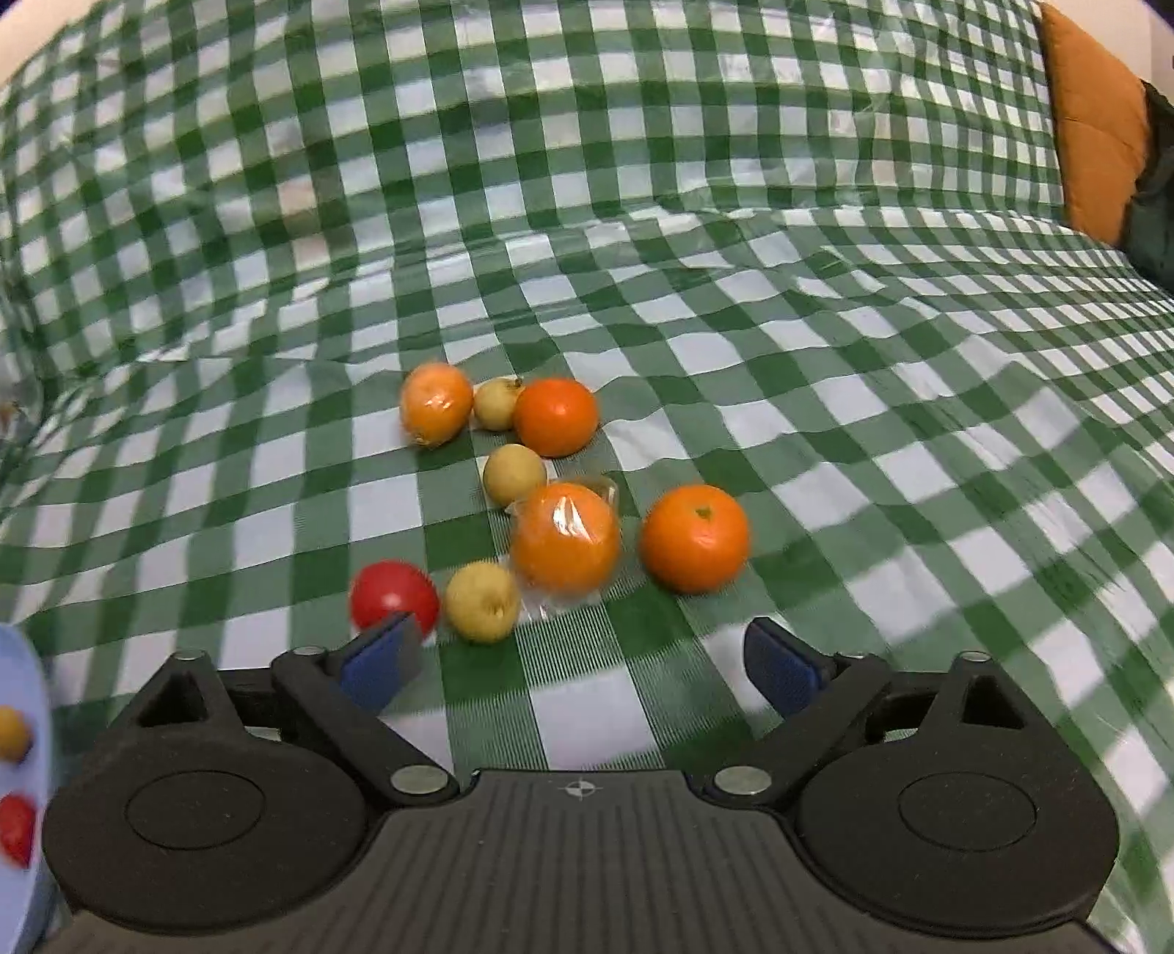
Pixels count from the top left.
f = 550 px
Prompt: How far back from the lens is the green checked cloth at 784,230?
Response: 39.7 centimeters

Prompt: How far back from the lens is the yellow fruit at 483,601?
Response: 17.3 centimeters

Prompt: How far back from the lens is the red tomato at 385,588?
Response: 17.4 centimeters

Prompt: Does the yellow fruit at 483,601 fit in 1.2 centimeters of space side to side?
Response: No

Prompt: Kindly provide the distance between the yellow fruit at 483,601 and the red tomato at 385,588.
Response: 3.4 centimeters

